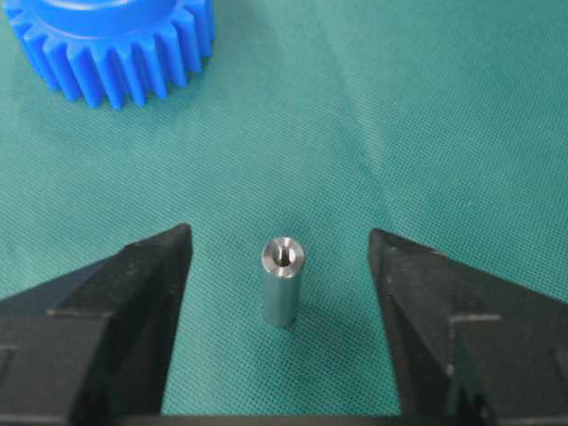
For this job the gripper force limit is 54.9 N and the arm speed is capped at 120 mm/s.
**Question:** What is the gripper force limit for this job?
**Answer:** The gripper force limit is 54.9 N.

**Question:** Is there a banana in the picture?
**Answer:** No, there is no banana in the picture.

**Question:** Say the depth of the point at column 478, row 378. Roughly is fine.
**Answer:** approx. 9 centimetres

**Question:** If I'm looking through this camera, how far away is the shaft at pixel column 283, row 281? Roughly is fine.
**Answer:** approx. 16 centimetres

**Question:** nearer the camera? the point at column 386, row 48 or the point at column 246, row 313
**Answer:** the point at column 246, row 313

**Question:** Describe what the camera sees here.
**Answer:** Two dark gripper fingers are on either side of a small metal cylinder on a green surface, with a blue toothed part at the upper left.

